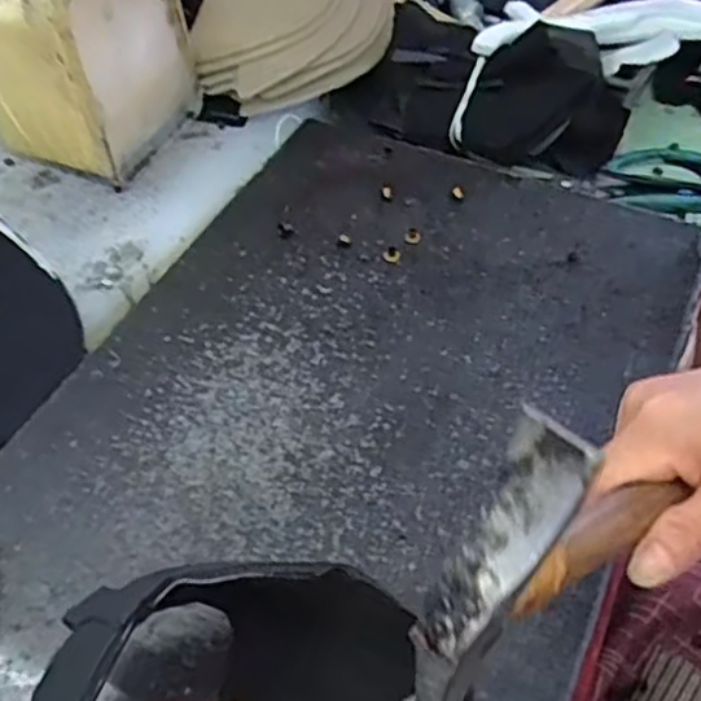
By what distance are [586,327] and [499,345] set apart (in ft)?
0.183

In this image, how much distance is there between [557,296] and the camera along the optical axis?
1.644 ft

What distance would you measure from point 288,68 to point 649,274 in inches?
11.77

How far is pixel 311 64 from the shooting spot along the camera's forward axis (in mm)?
604

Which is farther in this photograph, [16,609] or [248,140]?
[248,140]

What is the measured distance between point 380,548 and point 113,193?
0.325 meters

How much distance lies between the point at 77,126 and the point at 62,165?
0.054 metres

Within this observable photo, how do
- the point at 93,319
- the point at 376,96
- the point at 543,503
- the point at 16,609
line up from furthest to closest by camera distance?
the point at 376,96, the point at 93,319, the point at 16,609, the point at 543,503

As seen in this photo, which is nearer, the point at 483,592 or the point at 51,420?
the point at 483,592

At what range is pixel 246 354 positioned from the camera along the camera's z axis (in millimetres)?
472

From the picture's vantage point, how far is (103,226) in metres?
0.548

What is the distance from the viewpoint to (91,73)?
51.9 centimetres

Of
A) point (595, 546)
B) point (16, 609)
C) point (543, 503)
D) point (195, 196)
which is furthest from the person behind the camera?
point (195, 196)

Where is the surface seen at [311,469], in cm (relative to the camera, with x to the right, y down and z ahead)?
(-2.0, 6.1, 42.1)

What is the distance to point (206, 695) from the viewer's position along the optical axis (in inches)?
13.77

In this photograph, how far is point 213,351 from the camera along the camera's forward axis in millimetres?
474

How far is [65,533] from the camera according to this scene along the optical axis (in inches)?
15.70

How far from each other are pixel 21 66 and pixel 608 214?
1.316 ft

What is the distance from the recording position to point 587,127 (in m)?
0.586

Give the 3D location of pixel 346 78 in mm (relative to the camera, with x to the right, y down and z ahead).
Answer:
(-3, -210, 626)

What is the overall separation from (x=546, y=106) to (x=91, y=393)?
0.375 meters

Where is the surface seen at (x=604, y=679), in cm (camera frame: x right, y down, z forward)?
(13.8, 17.9, 45.5)
